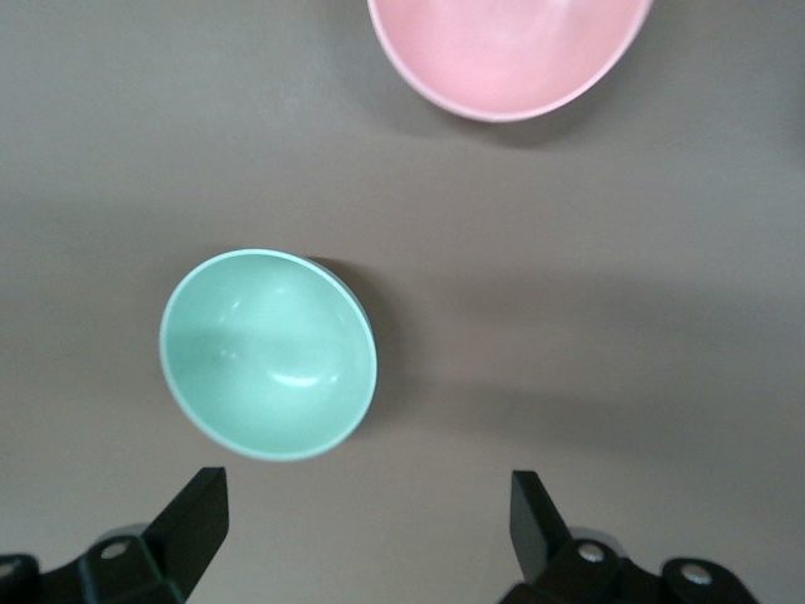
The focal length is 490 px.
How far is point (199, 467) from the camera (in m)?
0.385
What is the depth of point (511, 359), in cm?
33.0
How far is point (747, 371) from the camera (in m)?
0.313
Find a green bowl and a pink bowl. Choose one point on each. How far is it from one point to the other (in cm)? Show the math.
Green bowl: at (269, 357), depth ≈ 34.6 cm
Pink bowl: at (491, 59), depth ≈ 27.2 cm
Gap across the image ≈ 22.8 cm
Depth gap = 34.6 - 27.2 = 7.4 cm
Distance = √(gap across the image² + depth gap²) = √(22.8² + 7.4²) = 24.0 cm
